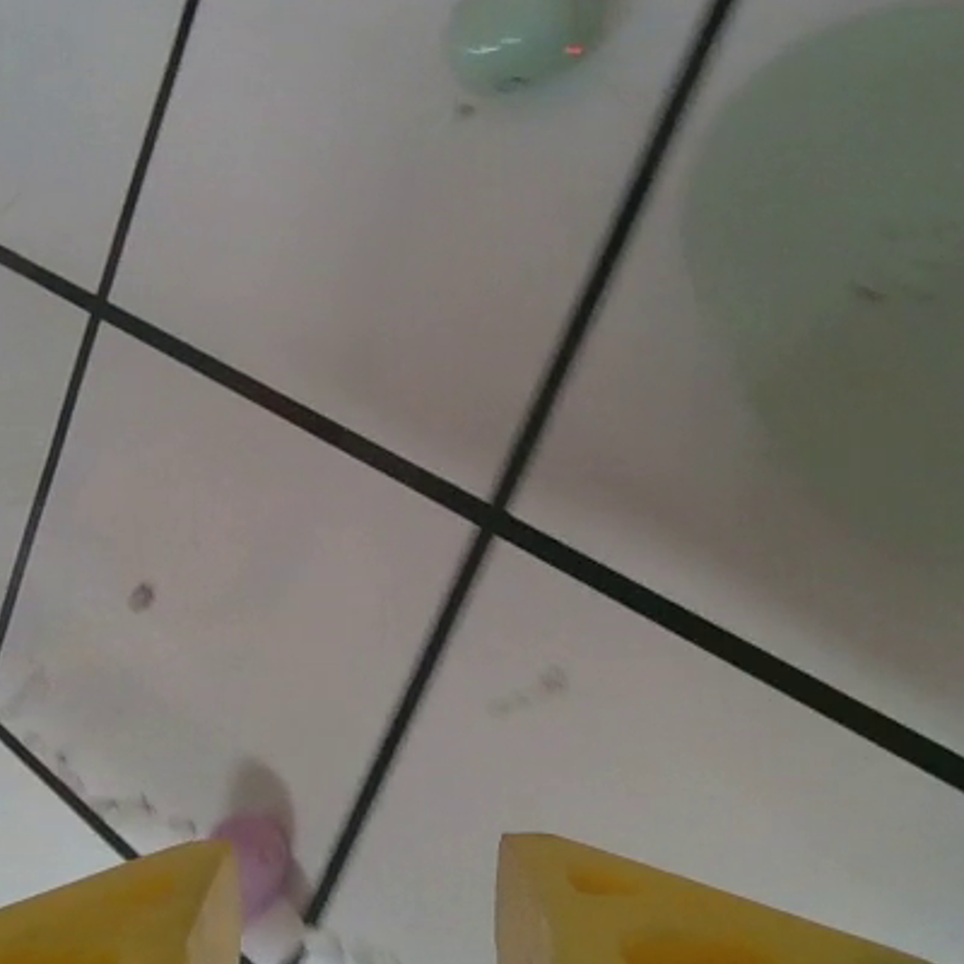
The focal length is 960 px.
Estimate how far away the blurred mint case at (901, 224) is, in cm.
12.1
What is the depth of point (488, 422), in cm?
15.1
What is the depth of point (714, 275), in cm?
13.1
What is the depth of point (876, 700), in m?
0.122
